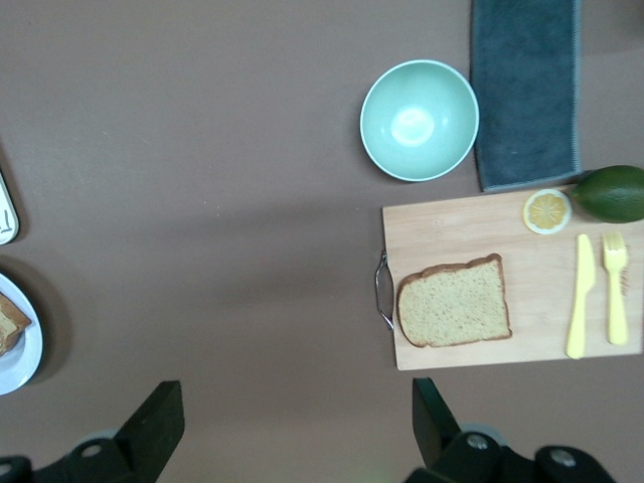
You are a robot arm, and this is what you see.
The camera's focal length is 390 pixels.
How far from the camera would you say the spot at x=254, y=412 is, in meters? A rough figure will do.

0.60 m

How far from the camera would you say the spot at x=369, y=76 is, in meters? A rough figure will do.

0.48 m

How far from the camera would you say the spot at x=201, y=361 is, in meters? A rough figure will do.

0.59 m

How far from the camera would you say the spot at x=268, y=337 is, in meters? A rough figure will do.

0.57 m

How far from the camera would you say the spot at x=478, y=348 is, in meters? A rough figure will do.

0.54 m

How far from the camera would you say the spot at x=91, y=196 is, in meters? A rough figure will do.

0.54 m

